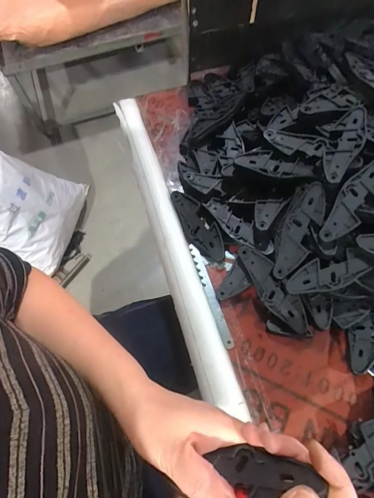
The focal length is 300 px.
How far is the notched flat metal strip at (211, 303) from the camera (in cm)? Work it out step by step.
Endpoints: (193, 246), (230, 349)
True size ~ 14.6 cm
Size in pixels = sqrt((230 - 193)**2 + (349 - 246)**2) = 109 px
Distance = focal length * true size / size in pixels = 300 * 14.6 / 109 = 40.2 cm
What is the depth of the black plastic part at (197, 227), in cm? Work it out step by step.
Endpoints: (170, 197), (225, 254)
True size ~ 11.4 cm
Size in pixels = sqrt((225 - 170)**2 + (254 - 197)**2) = 79 px
Distance = focal length * true size / size in pixels = 300 * 11.4 / 79 = 43.3 cm
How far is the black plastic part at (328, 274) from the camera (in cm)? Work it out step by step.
Endpoints: (286, 290), (371, 266)
True size ~ 10.8 cm
Size in pixels = sqrt((371 - 286)**2 + (290 - 266)**2) = 88 px
Distance = focal length * true size / size in pixels = 300 * 10.8 / 88 = 36.8 cm
